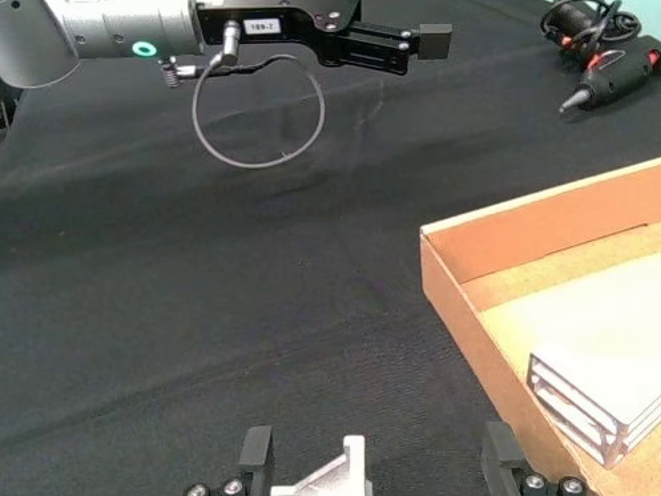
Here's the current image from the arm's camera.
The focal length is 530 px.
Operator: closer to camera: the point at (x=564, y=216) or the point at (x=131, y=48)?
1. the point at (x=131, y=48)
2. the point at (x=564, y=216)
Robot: 2
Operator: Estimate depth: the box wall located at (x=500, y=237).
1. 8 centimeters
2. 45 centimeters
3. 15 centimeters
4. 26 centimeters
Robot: 4
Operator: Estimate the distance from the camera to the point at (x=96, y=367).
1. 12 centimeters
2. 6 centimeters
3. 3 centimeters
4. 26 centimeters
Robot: 4
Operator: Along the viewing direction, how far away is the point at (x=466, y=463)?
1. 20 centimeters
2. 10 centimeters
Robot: 1
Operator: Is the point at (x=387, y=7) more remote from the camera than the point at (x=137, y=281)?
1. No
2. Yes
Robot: 2
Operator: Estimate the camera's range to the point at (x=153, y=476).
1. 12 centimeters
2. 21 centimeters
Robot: 2
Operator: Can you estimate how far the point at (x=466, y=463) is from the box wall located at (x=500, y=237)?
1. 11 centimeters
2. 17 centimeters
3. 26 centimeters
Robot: 1
